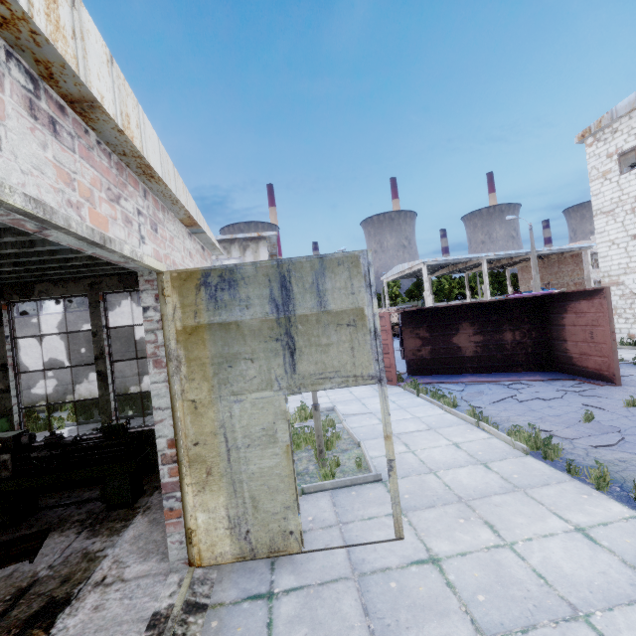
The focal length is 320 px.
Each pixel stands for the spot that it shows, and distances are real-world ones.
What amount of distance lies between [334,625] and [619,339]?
2023 cm

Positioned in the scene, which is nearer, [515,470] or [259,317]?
[259,317]

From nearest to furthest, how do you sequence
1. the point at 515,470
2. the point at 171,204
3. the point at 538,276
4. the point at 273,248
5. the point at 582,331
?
1. the point at 171,204
2. the point at 515,470
3. the point at 582,331
4. the point at 273,248
5. the point at 538,276

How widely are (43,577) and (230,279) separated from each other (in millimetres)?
4718

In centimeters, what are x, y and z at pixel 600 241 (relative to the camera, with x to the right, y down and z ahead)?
(1485, -399, 1670)

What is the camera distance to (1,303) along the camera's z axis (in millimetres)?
6863

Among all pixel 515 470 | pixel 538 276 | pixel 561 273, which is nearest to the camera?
pixel 515 470

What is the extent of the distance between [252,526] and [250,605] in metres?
0.77

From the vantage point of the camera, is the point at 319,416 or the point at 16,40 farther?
the point at 319,416

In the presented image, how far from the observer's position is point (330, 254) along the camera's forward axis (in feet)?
13.7

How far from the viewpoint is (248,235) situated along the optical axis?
1697 cm

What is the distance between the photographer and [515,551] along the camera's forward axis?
3938mm

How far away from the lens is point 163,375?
414 centimetres

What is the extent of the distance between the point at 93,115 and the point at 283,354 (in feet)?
9.79

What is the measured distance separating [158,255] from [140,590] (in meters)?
4.11

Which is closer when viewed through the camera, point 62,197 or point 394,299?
point 62,197

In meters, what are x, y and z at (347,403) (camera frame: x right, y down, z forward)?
(1.05, 3.09, 11.42)

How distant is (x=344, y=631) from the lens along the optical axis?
3.17m

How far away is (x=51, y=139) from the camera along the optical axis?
7.37 ft

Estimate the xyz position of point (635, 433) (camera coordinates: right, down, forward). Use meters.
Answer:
(6.65, 2.43, 6.66)

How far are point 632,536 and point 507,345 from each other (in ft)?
32.1

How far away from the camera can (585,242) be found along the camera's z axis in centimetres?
3841

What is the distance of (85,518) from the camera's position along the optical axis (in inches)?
221
